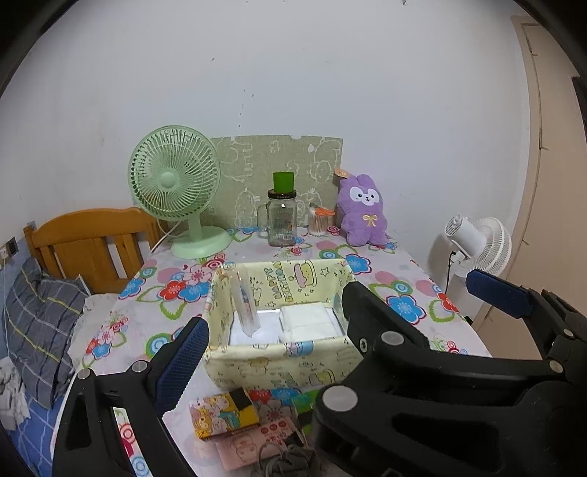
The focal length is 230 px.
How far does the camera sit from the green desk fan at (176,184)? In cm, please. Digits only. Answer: 38.9
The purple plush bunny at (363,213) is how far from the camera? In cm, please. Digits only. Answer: 57.9
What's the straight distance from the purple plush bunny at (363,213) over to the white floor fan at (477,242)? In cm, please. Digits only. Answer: 45.8
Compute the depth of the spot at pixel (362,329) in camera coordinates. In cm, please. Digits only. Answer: 7.8
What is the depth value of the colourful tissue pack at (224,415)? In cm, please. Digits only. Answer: 19.0
